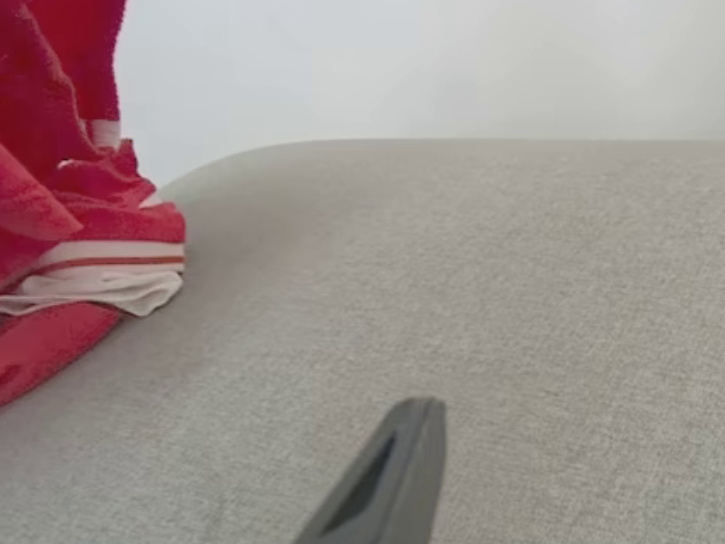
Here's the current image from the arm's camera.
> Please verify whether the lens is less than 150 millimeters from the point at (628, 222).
Nope.
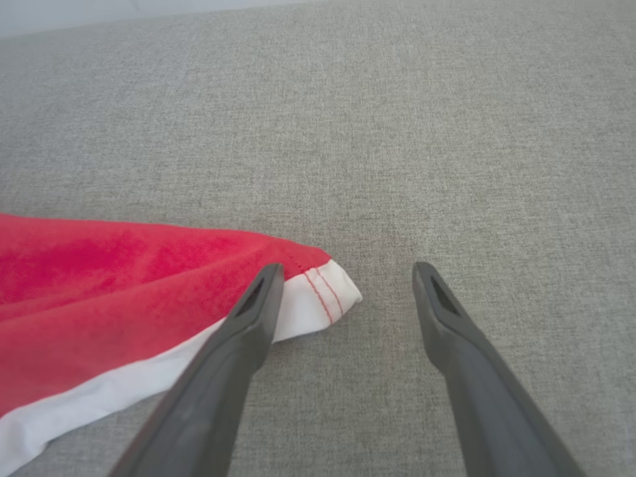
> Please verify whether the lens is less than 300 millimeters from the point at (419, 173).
Yep.
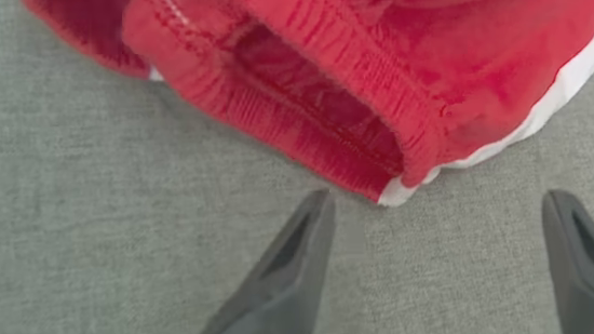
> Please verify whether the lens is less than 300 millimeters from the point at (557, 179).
Yep.
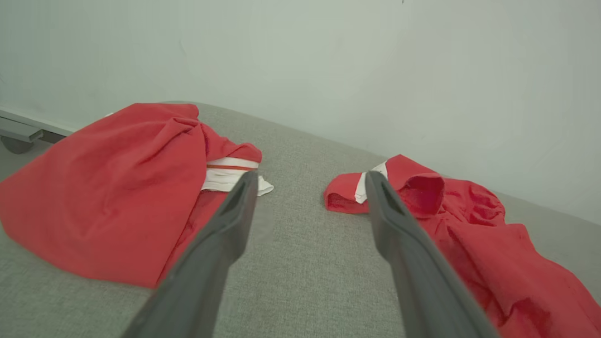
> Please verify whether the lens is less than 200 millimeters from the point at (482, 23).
Nope.
